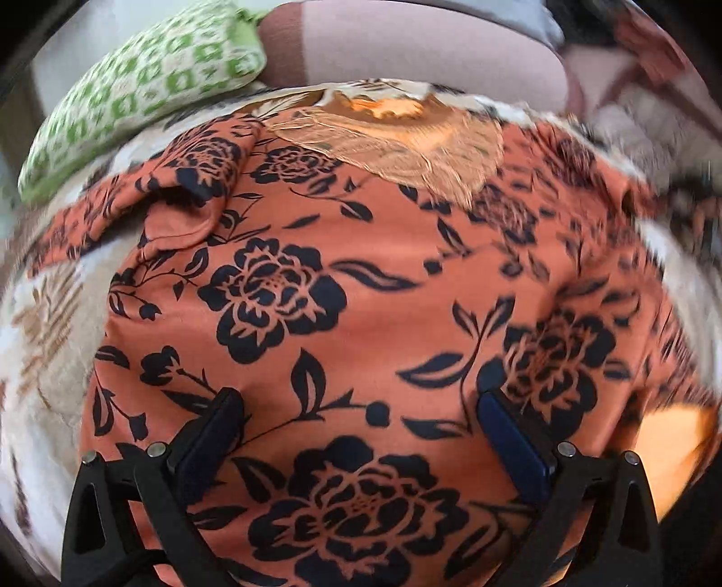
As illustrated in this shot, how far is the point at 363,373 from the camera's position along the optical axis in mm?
115

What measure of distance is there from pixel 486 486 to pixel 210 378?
12.8cm

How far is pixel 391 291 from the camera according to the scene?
0.143 meters

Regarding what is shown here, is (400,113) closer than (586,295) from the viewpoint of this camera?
No

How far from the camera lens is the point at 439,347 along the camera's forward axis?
122mm

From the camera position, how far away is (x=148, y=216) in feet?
0.500

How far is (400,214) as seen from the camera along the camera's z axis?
0.174 metres

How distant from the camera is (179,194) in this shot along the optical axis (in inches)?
6.18

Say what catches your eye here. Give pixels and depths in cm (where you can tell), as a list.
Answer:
- cream plush blanket (49, 406)
- orange floral garment (361, 289): 14.2 cm

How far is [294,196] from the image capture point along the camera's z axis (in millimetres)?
182

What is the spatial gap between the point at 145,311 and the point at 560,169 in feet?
1.428

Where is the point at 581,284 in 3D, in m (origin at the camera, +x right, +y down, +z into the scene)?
(0.133, -0.015, 0.127)

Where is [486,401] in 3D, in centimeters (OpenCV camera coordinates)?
(5.1, 3.7, 10.0)

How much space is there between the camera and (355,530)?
8.0cm

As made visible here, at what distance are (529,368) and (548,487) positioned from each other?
0.070 m

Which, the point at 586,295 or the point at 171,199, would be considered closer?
the point at 586,295

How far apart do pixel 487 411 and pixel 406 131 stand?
270mm

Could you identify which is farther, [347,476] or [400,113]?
[400,113]
